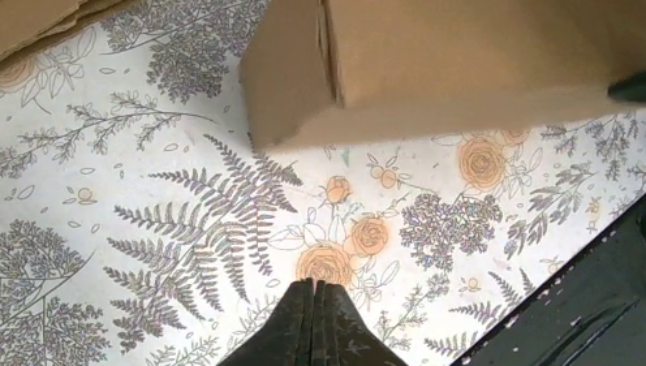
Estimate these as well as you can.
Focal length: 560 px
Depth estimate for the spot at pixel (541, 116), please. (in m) 0.291 m
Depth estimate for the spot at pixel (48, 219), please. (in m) 0.331 m
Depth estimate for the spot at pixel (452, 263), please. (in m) 0.408 m
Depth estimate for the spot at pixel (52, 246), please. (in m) 0.330 m
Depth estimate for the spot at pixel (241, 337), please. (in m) 0.359 m
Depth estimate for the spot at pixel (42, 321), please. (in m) 0.325 m
